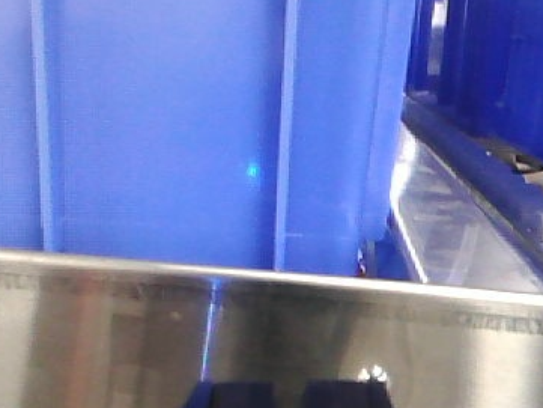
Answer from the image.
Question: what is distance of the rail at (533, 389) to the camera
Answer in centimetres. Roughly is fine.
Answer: About 20 centimetres.

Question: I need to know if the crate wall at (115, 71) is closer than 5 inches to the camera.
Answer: Nope

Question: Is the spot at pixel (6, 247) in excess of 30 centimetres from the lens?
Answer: Nope

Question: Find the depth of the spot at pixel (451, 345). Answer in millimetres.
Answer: Roughly 206 millimetres from the viewpoint.

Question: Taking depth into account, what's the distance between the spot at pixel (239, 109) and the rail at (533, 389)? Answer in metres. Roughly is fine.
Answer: Looks like 0.11 metres.

